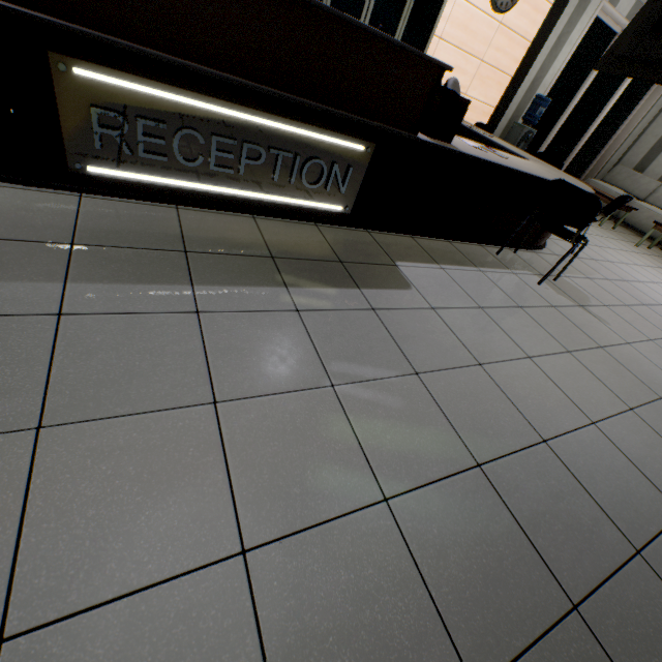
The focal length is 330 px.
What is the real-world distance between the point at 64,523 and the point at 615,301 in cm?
488

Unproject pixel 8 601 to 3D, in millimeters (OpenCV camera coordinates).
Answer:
(-704, 591, 724)

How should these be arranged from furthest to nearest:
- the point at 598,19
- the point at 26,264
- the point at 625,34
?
the point at 598,19 → the point at 625,34 → the point at 26,264

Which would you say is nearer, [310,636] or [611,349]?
[310,636]

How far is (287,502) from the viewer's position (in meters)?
1.06

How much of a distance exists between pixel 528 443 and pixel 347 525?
106 centimetres

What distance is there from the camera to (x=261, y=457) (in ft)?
3.72

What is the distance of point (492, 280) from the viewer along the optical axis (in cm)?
297

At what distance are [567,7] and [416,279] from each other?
680 cm

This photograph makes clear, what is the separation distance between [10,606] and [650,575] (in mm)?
2052

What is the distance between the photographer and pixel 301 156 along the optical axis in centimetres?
222

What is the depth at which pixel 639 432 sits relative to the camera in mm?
1978

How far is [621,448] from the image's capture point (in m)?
1.81

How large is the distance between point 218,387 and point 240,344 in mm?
248

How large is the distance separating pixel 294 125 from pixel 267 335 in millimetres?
1401

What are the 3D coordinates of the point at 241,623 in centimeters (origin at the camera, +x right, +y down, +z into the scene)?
(-22, 72, 82)

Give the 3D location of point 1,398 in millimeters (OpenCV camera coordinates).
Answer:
(-1002, 206, 1007)

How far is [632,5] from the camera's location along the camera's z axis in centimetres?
598

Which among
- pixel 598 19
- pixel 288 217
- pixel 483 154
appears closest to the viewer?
pixel 288 217

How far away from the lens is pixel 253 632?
813mm

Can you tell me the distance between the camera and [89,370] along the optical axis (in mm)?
1159

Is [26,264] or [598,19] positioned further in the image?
[598,19]

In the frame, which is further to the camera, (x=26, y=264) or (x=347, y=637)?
(x=26, y=264)
